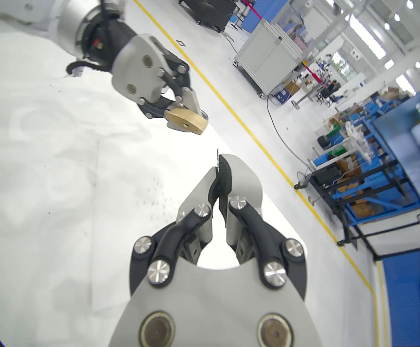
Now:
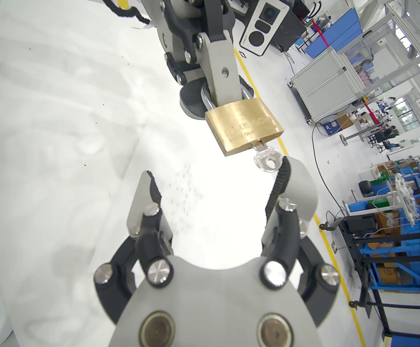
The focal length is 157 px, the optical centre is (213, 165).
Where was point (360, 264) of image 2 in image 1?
[336, 208]
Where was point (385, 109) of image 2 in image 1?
[324, 67]
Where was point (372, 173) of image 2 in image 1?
[326, 127]
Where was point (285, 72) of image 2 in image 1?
[227, 52]
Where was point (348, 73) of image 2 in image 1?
[284, 42]
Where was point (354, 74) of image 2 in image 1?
[290, 42]
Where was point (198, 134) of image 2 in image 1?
[158, 143]
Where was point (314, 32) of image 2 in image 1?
[245, 6]
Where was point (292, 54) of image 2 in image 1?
[229, 33]
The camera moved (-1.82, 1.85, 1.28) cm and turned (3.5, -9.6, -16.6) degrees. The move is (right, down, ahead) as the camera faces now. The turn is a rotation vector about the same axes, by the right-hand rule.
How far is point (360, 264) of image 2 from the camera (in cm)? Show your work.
Same point in image 1: (336, 208)
Lens distortion: too large to triangulate
Estimated depth ≈ 179.8 cm
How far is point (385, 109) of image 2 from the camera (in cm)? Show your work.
Same point in image 1: (324, 67)
Lens distortion: too large to triangulate
Estimated depth ≈ 458.4 cm
